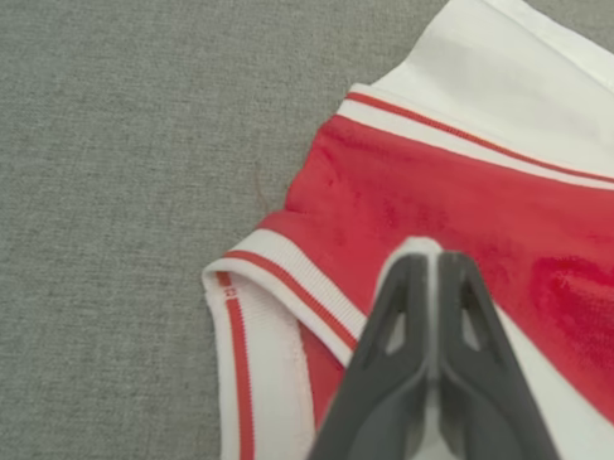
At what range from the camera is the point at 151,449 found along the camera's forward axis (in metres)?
0.163

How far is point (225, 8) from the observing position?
259 millimetres

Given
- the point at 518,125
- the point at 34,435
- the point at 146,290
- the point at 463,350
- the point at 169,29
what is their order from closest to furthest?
the point at 463,350
the point at 34,435
the point at 146,290
the point at 518,125
the point at 169,29

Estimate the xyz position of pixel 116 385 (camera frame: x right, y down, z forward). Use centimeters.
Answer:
(-5.0, 4.1, 17.1)

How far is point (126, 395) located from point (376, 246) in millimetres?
80

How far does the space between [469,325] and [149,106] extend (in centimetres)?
16.9

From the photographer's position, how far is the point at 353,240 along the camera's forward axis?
189mm

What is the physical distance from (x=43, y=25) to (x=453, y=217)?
0.173 m

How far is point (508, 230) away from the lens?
176 mm

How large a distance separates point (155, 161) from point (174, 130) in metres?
0.015

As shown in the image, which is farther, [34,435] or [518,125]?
[518,125]

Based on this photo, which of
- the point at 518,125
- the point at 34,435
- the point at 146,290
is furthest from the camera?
the point at 518,125

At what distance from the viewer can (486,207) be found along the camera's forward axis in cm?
18.3

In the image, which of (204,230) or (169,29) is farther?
(169,29)

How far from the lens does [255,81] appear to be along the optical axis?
23.4 centimetres

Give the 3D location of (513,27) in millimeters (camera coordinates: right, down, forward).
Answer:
(78, -78, 223)

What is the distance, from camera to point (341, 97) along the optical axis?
23.1 cm

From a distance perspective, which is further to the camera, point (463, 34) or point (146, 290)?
point (463, 34)

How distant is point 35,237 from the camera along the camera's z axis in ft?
0.641

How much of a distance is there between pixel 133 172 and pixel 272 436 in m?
0.098

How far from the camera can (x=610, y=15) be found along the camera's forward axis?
0.921 ft

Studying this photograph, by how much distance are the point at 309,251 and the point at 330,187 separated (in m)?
0.027

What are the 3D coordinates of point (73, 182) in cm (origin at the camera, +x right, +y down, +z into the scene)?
(-7.2, -1.5, 20.7)
